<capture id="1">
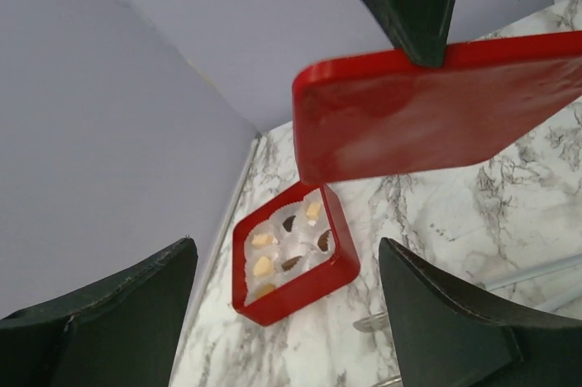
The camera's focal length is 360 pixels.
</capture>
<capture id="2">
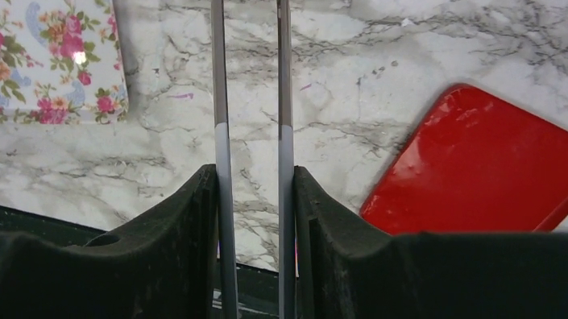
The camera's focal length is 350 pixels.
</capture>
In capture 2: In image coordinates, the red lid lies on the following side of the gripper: right.
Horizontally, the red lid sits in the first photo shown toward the right.
